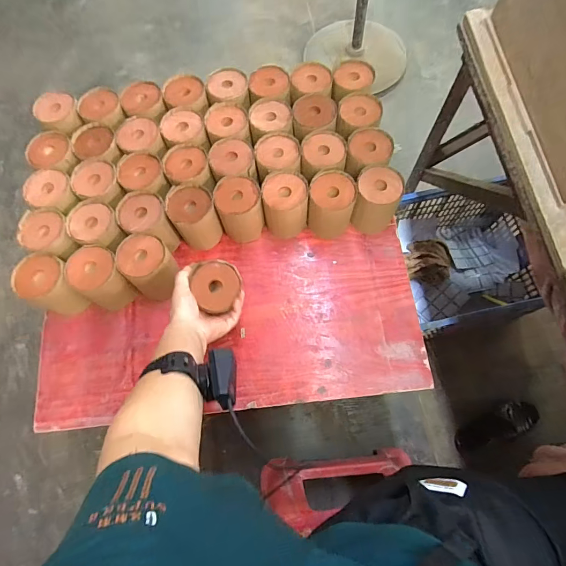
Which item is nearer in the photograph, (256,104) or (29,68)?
(256,104)

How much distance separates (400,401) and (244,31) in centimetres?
159.8

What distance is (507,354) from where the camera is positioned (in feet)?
3.395

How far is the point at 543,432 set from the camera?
0.987 meters

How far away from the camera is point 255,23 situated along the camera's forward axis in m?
1.588

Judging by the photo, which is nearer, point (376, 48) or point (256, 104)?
point (256, 104)

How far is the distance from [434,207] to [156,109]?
0.757 metres

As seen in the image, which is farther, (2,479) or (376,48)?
(376,48)

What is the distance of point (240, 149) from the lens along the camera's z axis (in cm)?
68.1

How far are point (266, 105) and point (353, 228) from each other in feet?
0.961

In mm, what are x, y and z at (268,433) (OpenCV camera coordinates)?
(-41, 421, 1038)

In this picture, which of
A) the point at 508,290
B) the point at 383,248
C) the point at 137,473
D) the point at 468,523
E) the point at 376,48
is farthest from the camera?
the point at 376,48

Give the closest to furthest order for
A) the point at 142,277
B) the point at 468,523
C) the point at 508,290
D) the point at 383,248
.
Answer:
the point at 468,523, the point at 142,277, the point at 383,248, the point at 508,290

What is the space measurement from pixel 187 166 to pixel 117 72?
42.00 inches

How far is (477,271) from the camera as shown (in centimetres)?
107.8

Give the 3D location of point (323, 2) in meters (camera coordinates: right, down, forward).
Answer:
(0.174, -1.208, 1.600)

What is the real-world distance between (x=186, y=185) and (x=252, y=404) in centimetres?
40.7

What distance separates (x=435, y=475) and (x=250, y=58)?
1.504m

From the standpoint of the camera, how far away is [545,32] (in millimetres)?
450

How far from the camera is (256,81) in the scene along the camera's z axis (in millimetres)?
742

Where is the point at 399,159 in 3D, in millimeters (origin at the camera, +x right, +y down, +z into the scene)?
(442, -471, 1417)

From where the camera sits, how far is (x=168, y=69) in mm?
1510

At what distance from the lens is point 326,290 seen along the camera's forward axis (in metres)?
0.717
